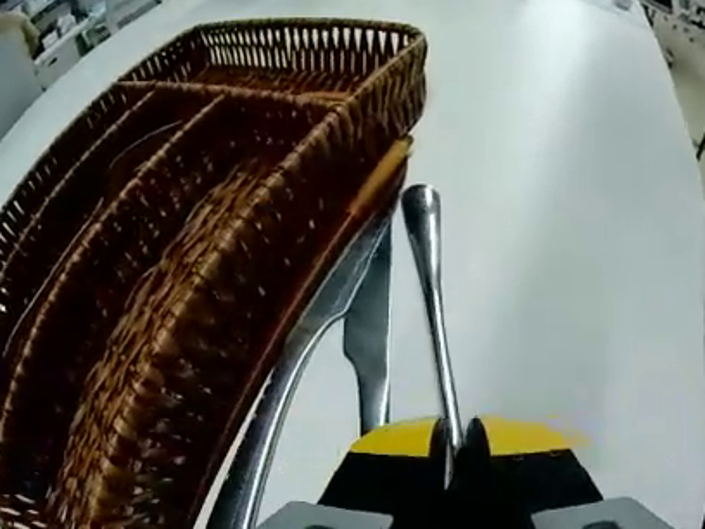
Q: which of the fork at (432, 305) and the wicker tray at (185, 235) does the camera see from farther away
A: the wicker tray
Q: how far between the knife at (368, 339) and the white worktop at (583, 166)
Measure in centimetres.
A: 15.6 cm
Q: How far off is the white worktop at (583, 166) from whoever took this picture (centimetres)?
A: 17.4 cm
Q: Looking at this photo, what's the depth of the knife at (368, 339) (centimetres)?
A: 13.8 cm
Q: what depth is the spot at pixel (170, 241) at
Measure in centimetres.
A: 17.9 cm
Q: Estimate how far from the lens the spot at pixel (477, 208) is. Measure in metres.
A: 0.166 m
